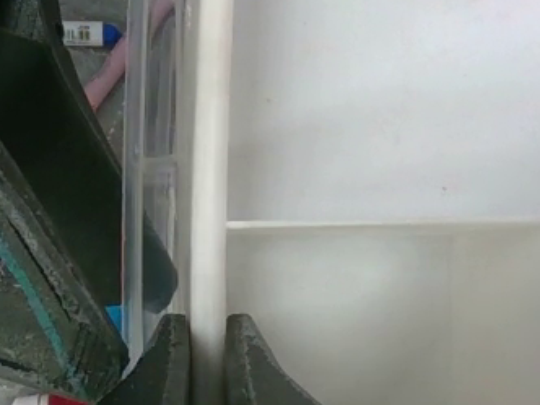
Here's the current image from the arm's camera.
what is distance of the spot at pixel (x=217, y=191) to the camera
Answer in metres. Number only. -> 0.131
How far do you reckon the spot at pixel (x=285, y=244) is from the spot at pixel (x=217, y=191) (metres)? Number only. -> 0.079
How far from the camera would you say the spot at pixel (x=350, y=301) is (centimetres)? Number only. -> 20.8
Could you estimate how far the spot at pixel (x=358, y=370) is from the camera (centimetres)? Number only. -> 20.7
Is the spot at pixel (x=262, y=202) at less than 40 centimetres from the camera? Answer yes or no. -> yes
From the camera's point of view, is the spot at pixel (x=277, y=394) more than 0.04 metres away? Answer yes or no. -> yes
